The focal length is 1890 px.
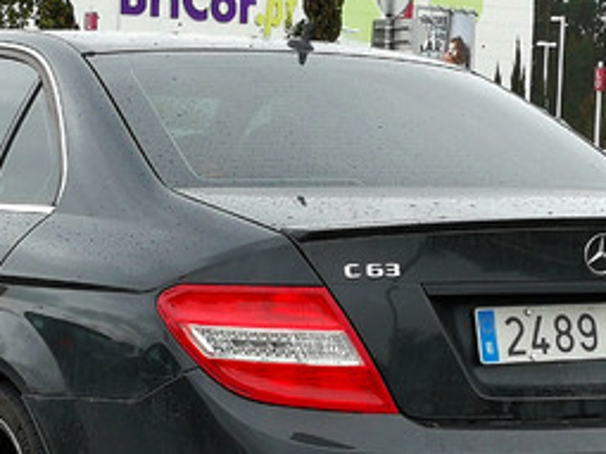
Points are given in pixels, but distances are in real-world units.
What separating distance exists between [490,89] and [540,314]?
1.58m

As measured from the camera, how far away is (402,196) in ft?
14.1

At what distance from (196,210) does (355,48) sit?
152 centimetres

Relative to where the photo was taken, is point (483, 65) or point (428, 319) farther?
point (483, 65)

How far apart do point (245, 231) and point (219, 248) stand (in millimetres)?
66

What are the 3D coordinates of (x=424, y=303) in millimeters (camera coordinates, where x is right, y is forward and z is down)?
(251, 3905, 157)

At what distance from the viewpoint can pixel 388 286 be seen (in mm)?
3884

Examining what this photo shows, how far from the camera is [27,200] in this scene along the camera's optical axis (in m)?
4.61

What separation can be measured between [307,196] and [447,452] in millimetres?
722

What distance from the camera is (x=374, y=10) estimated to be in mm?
64089

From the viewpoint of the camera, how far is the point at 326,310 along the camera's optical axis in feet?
12.6

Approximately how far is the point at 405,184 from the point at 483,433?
0.78 meters

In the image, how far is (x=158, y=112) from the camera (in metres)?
4.61

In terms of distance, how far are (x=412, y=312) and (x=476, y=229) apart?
0.80 feet

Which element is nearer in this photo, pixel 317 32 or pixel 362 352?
pixel 362 352

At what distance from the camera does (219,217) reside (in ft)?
13.3

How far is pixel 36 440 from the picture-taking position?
422cm

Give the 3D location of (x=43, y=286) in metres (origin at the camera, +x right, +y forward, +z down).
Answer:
(-0.59, 4.28, 0.14)

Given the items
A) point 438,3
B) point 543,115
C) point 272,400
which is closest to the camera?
point 272,400

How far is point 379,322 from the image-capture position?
3.86 meters

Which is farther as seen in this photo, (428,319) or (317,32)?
(317,32)

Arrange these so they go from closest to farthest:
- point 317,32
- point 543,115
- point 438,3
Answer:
point 543,115 < point 317,32 < point 438,3

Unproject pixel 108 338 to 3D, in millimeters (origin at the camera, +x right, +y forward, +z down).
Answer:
(-418, 4029, 239)
